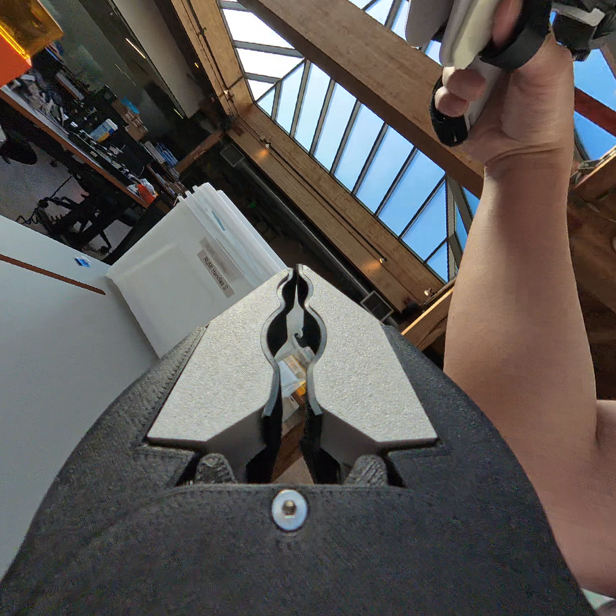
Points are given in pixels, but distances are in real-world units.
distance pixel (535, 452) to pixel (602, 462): 4cm
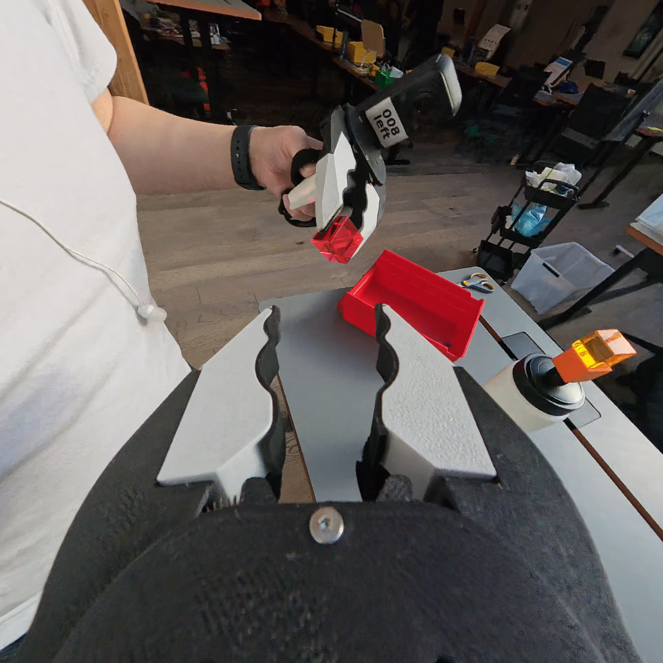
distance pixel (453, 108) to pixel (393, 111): 5cm
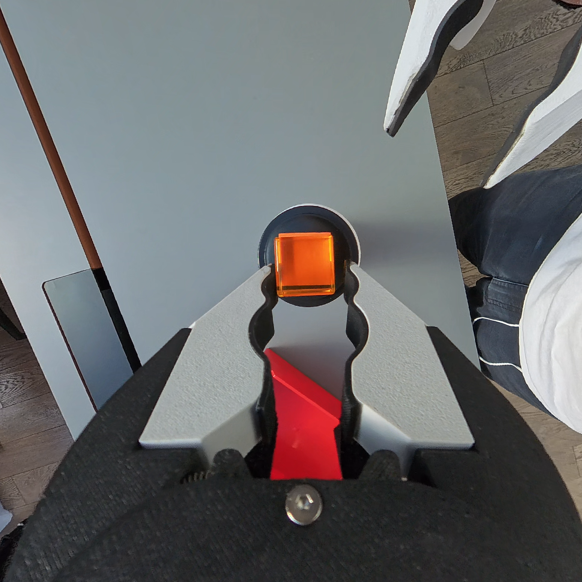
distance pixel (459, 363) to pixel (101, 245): 59cm
